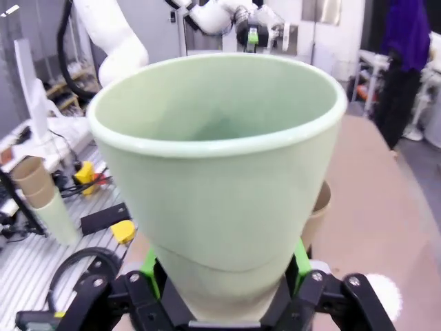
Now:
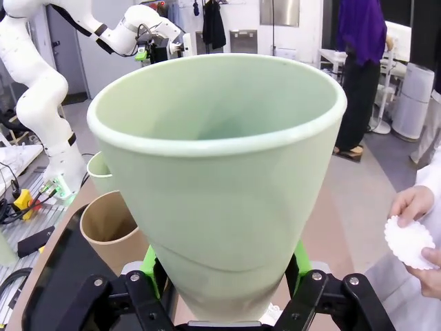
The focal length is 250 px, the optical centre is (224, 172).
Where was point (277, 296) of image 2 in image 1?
[388, 270]
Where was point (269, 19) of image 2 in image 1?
[311, 15]
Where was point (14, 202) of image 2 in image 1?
[76, 174]
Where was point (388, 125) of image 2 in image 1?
[420, 132]
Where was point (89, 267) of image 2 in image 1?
hidden
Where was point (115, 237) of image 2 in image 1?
hidden
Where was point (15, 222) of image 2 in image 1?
[73, 196]
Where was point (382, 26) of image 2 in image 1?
[427, 36]
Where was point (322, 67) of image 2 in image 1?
[360, 69]
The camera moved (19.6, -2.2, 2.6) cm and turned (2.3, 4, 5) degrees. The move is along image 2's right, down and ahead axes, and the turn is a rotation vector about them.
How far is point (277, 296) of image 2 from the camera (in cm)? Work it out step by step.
Same point in image 1: (388, 270)
Lens distortion: too large to triangulate
Depth ≈ 33.2 cm
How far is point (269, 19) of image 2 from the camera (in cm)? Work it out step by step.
Same point in image 1: (311, 15)
Lens distortion: too large to triangulate
Depth ≈ 323.0 cm
